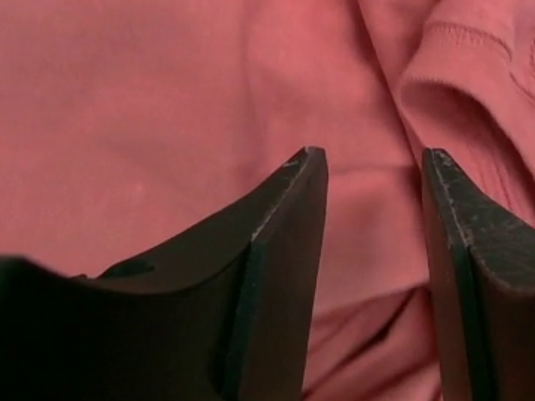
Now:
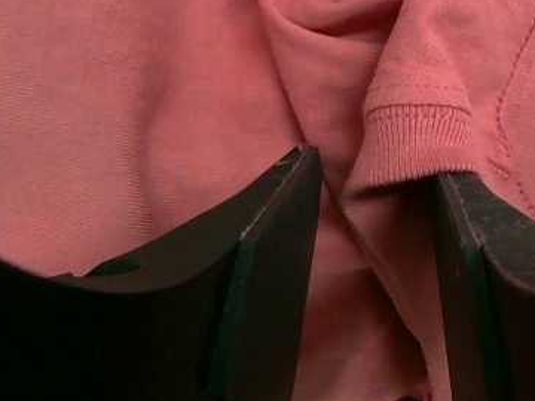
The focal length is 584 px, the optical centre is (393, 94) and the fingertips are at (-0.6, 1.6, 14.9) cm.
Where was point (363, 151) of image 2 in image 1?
[422, 56]
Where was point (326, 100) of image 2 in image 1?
[395, 16]
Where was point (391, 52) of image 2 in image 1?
out of view
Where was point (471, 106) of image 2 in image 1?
[512, 40]
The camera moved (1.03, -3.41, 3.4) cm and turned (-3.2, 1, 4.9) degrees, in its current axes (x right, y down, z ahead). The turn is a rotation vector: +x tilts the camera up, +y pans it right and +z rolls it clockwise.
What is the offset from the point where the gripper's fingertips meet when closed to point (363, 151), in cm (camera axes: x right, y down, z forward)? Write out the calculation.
Match in image 1: (422, 56)
Lens distortion: small
Corrected for the turn = (422, 56) rotated by (3.2, -1, -4.9) degrees = (407, 21)
Disparity in y = 21 − 151 = -130 px
Pixels from centre = 21 − 94 = -73 px
Depth = (focal length × move down − pixels from centre × move ahead) / disparity = (584 × (-3.41) − (-73) × 3.4) / (-130) = (-1991.44 − (-248.2)) / (-130) = -1743.24 / (-130) = 13.4 cm
Right of the camera = (x − centre x) × depth / focal length = (363 − 393) × 13.4 / 584 = -0.7 cm
Down from the camera = (y − centre y) × depth / focal length = (151 − 94) × 13.4 / 584 = 1.3 cm
Offset = (right, down, depth) − fingertips = (-0.7, 1.3, 13.4) − (-0.6, 1.6, 14.9) = (-0.1, -0.3, -1.5) cm
Would closing now pinch that exact spot? maybe
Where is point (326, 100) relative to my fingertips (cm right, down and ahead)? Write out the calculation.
Match in image 1: (395, 16)
Lens distortion: small
Corrected for the turn = (395, 16) rotated by (3.2, -1, -4.9) degrees = (377, -17)
Disparity in y = -17 − 100 = -117 px
Pixels from centre = -17 − 94 = -111 px
Depth = (focal length × move down − pixels from centre × move ahead) / disparity = (584 × (-3.41) − (-111) × 3.4) / (-117) = (-1991.44 − (-377.4)) / (-117) = -1614.04 / (-117) = 13.8 cm
Right of the camera = (x − centre x) × depth / focal length = (326 − 393) × 13.8 / 584 = -1.6 cm
Down from the camera = (y − centre y) × depth / focal length = (100 − 94) × 13.8 / 584 = 0.1 cm
Offset = (right, down, depth) − fingertips = (-1.6, 0.1, 13.8) − (-0.6, 1.6, 14.9) = (-1.0, -1.5, -1.1) cm
Would closing now pinch that exact spot? no
